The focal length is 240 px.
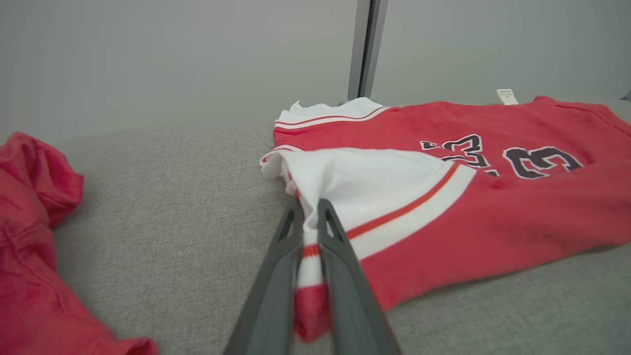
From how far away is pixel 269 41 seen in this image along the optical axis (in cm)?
51.8

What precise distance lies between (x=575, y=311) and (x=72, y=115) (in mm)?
869

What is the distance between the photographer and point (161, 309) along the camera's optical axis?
0.421 feet

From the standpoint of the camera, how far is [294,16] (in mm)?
495

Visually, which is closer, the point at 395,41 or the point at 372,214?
the point at 372,214

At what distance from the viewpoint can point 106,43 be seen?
463 mm

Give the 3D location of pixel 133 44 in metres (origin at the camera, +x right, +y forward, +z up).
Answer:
(-0.372, 0.474, 0.299)

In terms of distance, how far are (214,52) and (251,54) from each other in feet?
0.254

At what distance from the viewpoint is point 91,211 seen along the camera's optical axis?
0.604 ft

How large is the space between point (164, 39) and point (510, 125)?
2.031 ft

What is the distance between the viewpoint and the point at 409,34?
21.87 inches

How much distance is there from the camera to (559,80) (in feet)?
2.231

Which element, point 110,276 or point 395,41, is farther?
point 395,41

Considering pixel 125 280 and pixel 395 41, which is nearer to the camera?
pixel 125 280

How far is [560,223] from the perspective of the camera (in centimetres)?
15.0

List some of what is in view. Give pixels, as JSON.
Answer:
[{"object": "cloth", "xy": [308, 275]}]

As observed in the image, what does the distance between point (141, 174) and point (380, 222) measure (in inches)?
8.54

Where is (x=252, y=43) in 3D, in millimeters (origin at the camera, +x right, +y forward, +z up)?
(-136, 515, 316)
